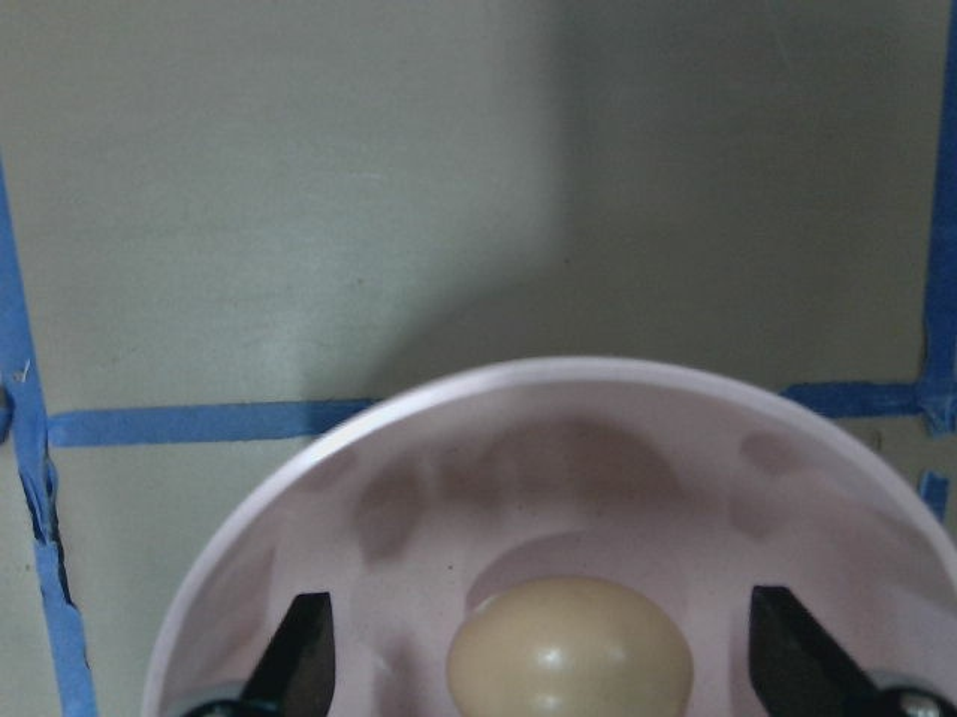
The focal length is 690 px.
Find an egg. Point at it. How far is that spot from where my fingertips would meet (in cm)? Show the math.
Where the fingertips would meet: pixel (536, 609), depth ≈ 16.0 cm
Egg: pixel (557, 646), depth ≈ 15.3 cm
Forward = object depth - fingertip depth = 15.3 - 16.0 = -0.7 cm
Right of the fingertips ≈ 0.4 cm
Down from the fingertips ≈ 0.6 cm
Total distance = sqrt(forward^2 + right^2 + down^2) = sqrt((-0.7)^2 + 0.4^2 + 0.6^2) = 1.0 cm
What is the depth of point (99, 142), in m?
0.17
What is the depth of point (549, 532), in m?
0.18
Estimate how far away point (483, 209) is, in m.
0.17
